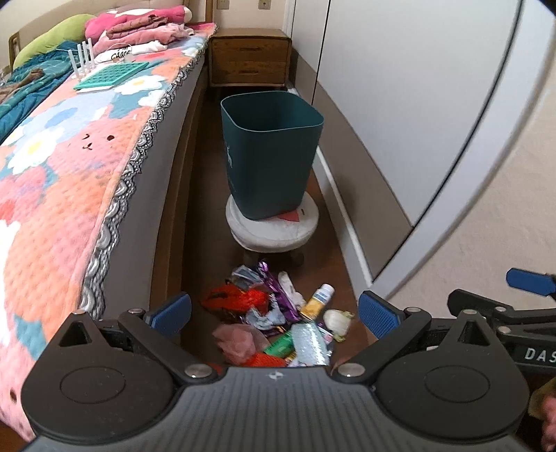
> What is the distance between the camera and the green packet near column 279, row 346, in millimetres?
637
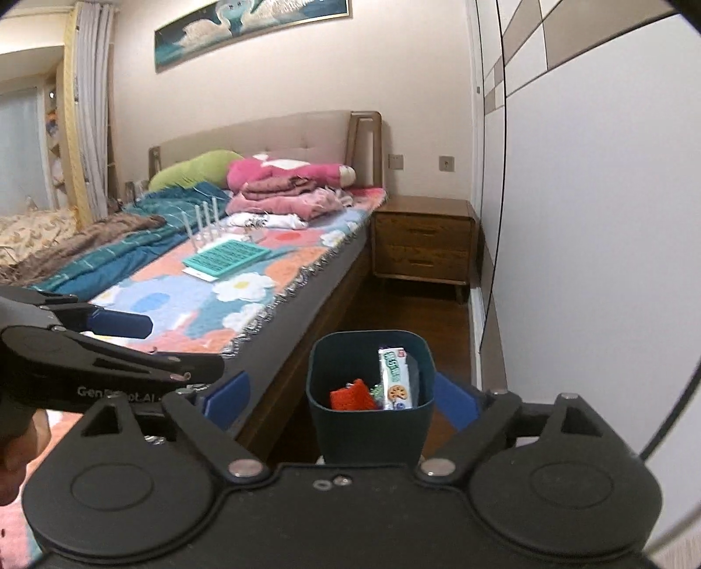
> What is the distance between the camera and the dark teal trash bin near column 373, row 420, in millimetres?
474
